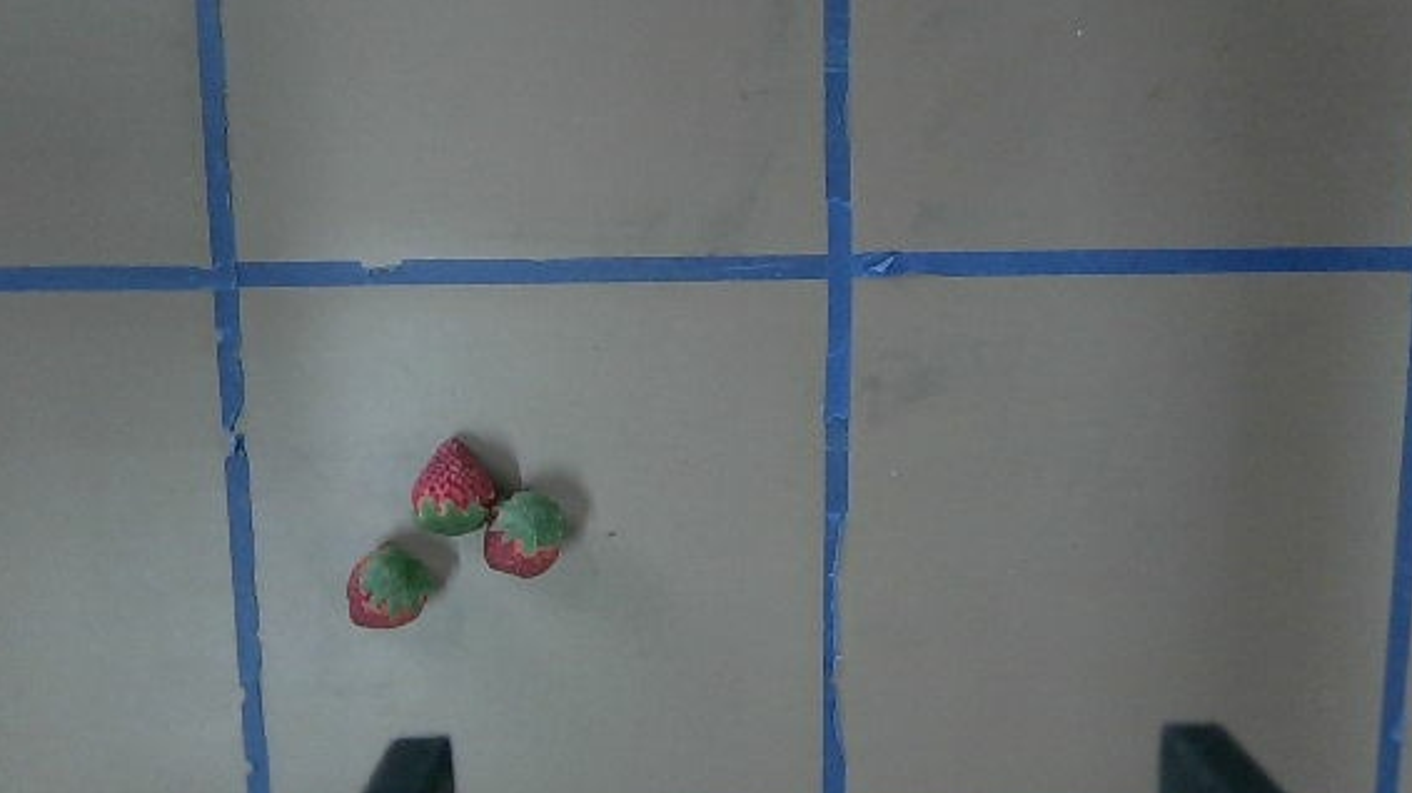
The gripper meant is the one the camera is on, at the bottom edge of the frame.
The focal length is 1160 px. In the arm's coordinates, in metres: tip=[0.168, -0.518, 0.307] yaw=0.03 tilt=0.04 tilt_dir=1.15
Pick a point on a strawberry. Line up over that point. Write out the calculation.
Strawberry: pixel (455, 492)
Spot straight below the gripper: (738, 427)
Offset right in the image: about -0.111 m
Offset up in the image: about -0.019 m
Image right, in the arm's axes = (cos(yaw), sin(yaw)) = (cos(0.03), sin(0.03)) = (1.000, 0.030)
Image up, in the arm's axes = (-sin(yaw), cos(yaw)) = (-0.030, 1.000)
Move = offset right * image right + offset up * image up = -0.111 * (1.000, 0.030) + (-0.019) * (-0.030, 1.000) = (-0.110, -0.022) m
Goal = tip + move = (0.168, -0.518) + (-0.110, -0.022) = (0.058, -0.540) m
Length of the move = sqrt((-0.110)^2 + (-0.022)^2) = 0.112 m
Lined up before moving (within 0.02 m)? 0.112 >= 0.02, so no
